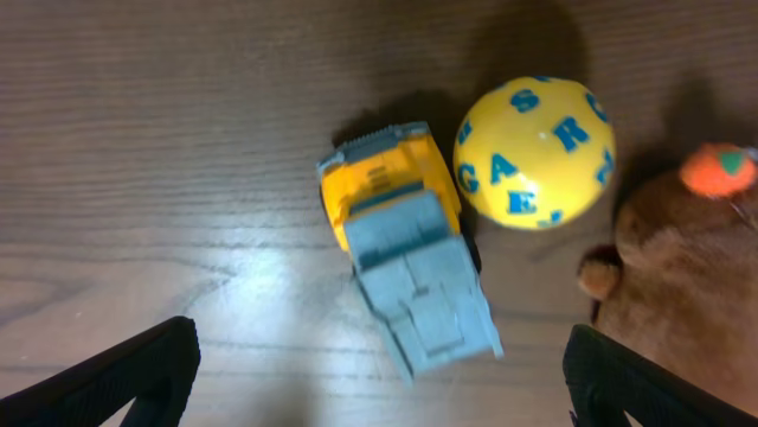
With a horizontal ruler's zero at the left edge of the photo, which has the larger reading, the yellow ball near (535,147) or the small round toy near (717,172)?
The small round toy
Moving a pointer rightward across the image, is the yellow ball near (535,147) reached after the small round toy near (717,172)?
No
